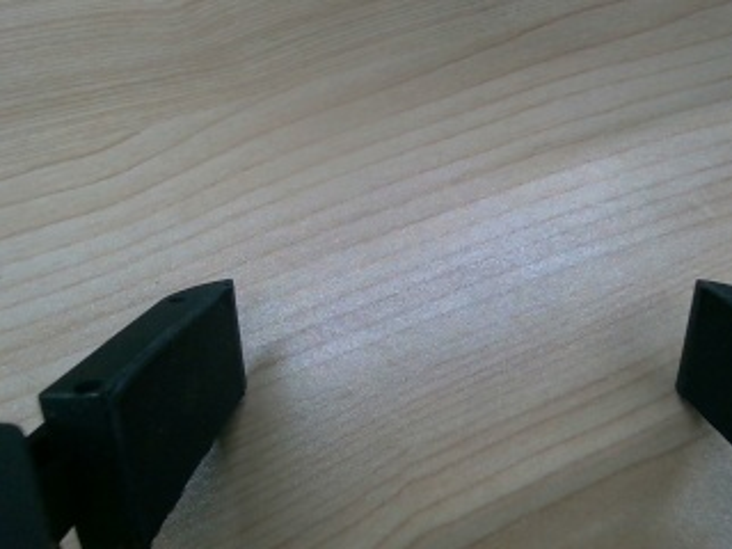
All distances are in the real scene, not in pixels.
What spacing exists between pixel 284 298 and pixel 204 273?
0.58 inches

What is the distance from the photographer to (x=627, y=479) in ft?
0.211

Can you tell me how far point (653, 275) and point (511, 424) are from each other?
0.036m

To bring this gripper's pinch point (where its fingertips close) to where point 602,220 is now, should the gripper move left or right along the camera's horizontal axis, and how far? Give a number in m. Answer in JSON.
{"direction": "right", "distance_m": 0.023}

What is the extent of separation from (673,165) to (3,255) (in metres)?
0.123

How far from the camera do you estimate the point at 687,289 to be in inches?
3.04

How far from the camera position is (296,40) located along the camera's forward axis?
0.118 meters

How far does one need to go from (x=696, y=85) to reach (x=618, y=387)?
7.5 cm

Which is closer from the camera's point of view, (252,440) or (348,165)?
(252,440)

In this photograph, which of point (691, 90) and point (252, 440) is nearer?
point (252, 440)

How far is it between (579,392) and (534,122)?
0.185 ft

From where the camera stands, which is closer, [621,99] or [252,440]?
[252,440]

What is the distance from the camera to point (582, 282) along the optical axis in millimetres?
80

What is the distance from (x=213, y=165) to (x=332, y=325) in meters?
0.042

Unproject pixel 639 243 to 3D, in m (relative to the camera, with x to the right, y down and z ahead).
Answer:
(0.048, -0.005, 0.083)

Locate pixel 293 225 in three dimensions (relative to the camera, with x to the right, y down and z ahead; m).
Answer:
(-0.012, -0.009, 0.089)

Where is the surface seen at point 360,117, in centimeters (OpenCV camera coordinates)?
(-0.1, -3.2, 10.2)

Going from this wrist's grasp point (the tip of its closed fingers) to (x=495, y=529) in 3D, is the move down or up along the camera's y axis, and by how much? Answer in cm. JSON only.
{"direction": "down", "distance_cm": 2.6}

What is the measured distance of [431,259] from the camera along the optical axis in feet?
0.275

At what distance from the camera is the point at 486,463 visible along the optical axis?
67 mm

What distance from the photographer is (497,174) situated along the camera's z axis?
0.092 meters

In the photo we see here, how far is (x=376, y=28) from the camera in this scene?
11.8 centimetres

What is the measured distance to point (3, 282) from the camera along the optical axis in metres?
0.088

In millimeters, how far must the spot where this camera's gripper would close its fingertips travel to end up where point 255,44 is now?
75

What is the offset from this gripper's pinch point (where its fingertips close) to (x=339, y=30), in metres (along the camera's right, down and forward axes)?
(-0.026, -0.065, 0.006)
